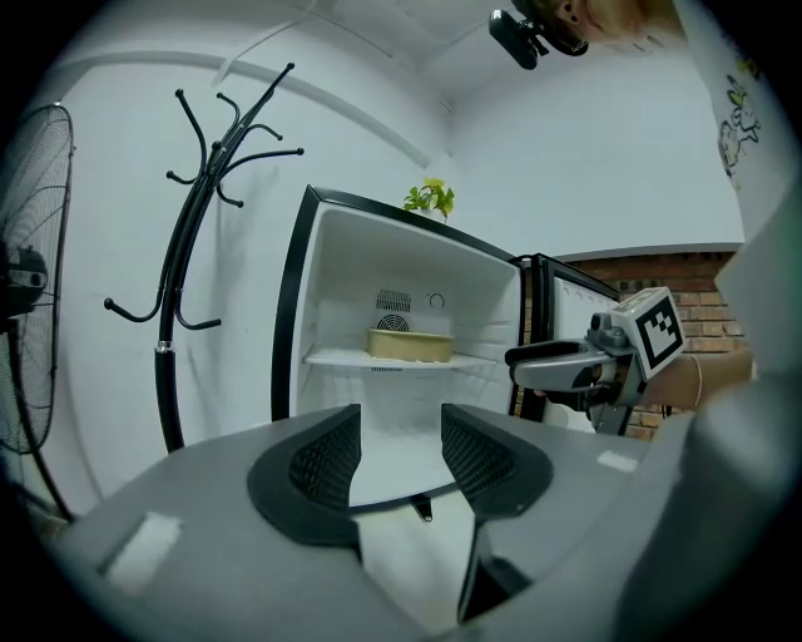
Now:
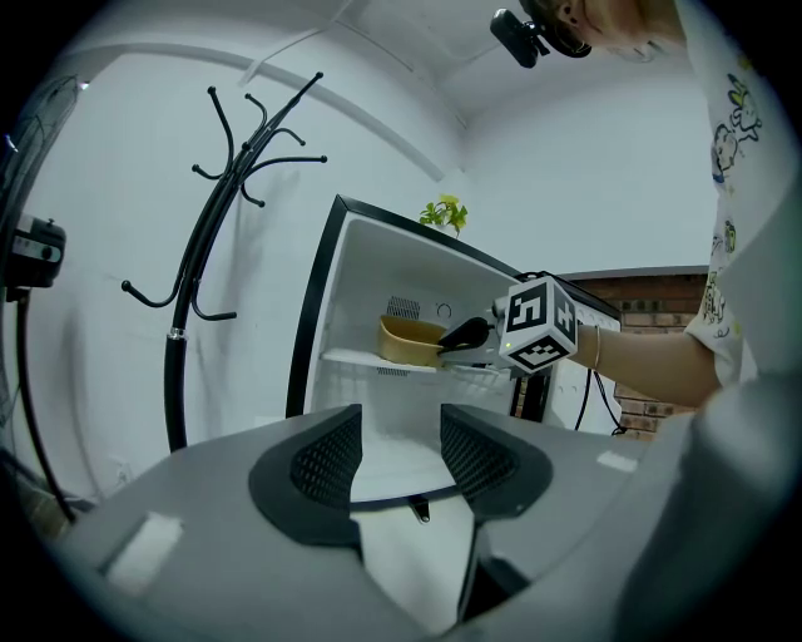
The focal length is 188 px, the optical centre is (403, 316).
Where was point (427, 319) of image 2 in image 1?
[420, 310]
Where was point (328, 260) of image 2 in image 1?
[302, 256]
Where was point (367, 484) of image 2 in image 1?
[368, 484]
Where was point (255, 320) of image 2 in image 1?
[244, 325]
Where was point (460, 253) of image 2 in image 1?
[449, 239]
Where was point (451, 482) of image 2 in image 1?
[452, 481]
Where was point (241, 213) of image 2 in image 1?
[221, 216]
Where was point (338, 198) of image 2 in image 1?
[309, 188]
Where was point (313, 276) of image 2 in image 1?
[289, 274]
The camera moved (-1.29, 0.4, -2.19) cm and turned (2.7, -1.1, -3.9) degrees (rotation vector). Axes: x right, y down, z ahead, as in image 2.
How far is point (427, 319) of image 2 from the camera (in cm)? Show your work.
Match in image 1: (420, 310)
Lens distortion: small
Without the rotation = (420, 310) rotated by (-2.7, 1.1, 3.9) degrees = (424, 320)
Parallax in x = 424 - 427 = -3 px, too small to triangulate
Depth by eye ~ 50.5 cm
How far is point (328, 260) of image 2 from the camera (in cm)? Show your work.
Match in image 1: (302, 256)
Lens distortion: too large to triangulate
Depth by eye ~ 22.1 cm
